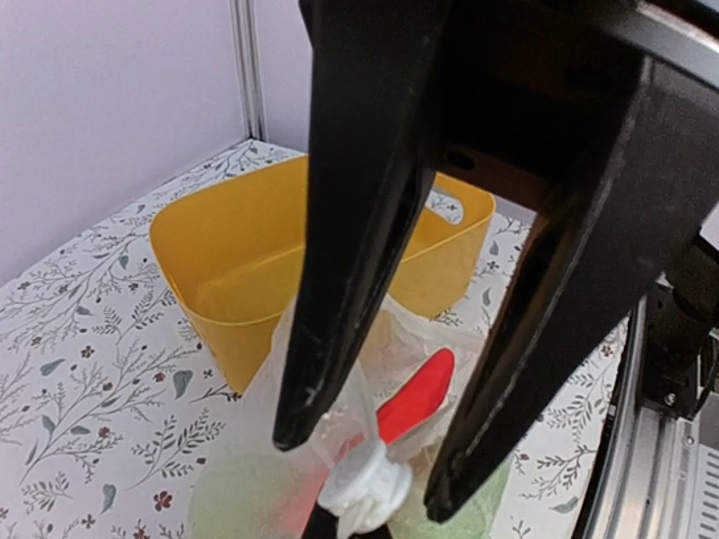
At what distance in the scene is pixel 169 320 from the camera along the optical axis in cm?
45.7

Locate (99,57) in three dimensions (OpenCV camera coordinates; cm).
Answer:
(-37.4, -30.9, 52.9)

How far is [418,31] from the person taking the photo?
58mm

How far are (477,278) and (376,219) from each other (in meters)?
0.47

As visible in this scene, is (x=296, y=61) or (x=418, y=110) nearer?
(x=418, y=110)

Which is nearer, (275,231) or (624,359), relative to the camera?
(624,359)

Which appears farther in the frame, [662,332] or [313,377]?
[662,332]

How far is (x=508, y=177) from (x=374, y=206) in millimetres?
53

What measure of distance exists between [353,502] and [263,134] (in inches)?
34.78

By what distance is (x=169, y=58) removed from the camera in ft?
2.09

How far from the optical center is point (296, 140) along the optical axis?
0.84 metres

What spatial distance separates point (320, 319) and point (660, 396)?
0.43 metres

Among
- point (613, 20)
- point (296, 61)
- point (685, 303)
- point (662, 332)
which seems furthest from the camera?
point (296, 61)

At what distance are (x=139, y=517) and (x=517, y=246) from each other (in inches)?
20.32

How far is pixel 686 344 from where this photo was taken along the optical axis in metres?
0.38

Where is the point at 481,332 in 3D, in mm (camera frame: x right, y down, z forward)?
(125, 64, 447)

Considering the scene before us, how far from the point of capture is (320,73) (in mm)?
62

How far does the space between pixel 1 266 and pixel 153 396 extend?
357 millimetres

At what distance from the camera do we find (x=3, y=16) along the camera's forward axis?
1.246ft

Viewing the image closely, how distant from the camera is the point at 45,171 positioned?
51.9 cm

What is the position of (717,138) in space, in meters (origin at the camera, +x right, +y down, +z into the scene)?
(0.050, -0.018, 0.048)

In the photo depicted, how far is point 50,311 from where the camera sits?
459 millimetres

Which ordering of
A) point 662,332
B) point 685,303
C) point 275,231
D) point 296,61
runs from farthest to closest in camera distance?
point 296,61, point 275,231, point 662,332, point 685,303
